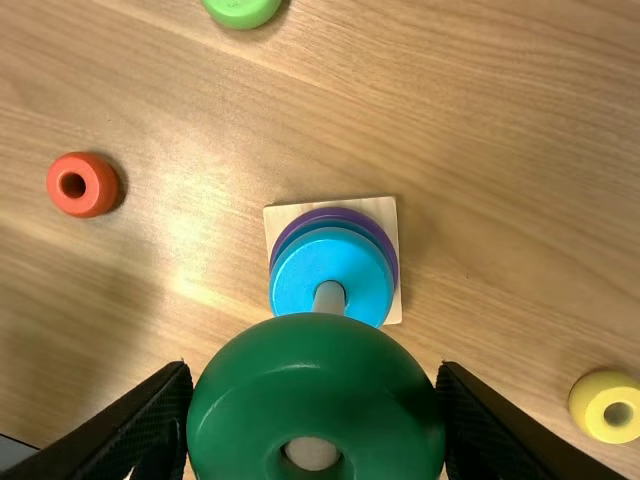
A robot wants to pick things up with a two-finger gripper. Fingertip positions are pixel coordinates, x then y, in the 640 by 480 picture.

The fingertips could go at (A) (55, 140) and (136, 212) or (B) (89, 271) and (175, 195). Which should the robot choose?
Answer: A

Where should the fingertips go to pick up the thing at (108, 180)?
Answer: [[81, 137], [98, 231]]

